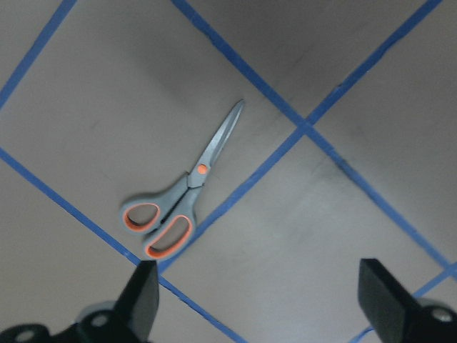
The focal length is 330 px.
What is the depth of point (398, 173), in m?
0.332
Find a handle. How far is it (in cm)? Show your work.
Position in the image: (183, 212)
Endpoints: (169, 217), (190, 237)
Apparent size = √((190 − 169)² + (237 − 217)²) = 29 px
Physical size ≈ 3.1 cm
Depth = focal length × physical size ÷ apparent size = 330 × 3.1 ÷ 29 = 35.3 cm
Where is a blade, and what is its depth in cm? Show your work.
Position in the image: (198, 174)
Endpoints: (192, 187), (239, 100)
Apparent size = √((239 − 192)² + (187 − 100)²) = 99 px
Physical size ≈ 9.6 cm
Depth = focal length × physical size ÷ apparent size = 330 × 9.6 ÷ 99 = 32.0 cm
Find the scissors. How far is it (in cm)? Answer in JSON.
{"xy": [162, 217], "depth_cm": 33.9}
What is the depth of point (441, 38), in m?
0.299
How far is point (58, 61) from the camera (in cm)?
30.6
